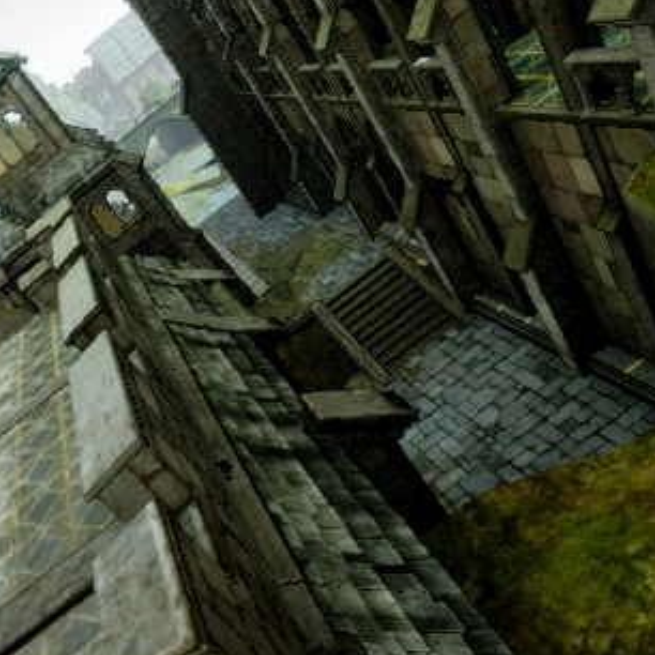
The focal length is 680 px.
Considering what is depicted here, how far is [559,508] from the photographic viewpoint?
7.26 m

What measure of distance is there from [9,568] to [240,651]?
5788mm

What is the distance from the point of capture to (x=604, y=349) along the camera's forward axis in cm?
2240

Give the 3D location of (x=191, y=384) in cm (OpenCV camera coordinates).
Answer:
(-205, 85, 995)

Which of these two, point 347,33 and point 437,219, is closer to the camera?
point 347,33

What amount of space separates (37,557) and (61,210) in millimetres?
9402

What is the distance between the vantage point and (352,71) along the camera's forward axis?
23.0 metres

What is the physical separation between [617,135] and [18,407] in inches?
521

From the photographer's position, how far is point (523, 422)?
22.4 m

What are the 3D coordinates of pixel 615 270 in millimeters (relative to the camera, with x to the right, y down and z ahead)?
(6968, -1343, 19316)

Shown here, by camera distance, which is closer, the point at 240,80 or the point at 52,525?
the point at 52,525

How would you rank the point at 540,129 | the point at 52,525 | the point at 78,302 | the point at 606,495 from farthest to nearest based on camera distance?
the point at 540,129 → the point at 78,302 → the point at 52,525 → the point at 606,495

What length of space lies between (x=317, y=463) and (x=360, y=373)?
19.7 meters

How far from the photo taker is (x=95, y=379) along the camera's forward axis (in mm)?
6656

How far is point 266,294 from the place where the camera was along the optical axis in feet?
109

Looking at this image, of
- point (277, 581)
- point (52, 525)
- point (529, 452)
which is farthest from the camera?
point (529, 452)

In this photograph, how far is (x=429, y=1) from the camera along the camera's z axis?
1712 centimetres

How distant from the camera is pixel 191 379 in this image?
1007cm

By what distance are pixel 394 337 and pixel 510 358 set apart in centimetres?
492

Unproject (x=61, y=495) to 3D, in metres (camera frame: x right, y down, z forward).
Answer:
(-3.72, 2.35, 8.90)

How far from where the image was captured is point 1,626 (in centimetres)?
726

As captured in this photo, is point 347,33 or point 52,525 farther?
point 347,33

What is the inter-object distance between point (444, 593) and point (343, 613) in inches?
49.6
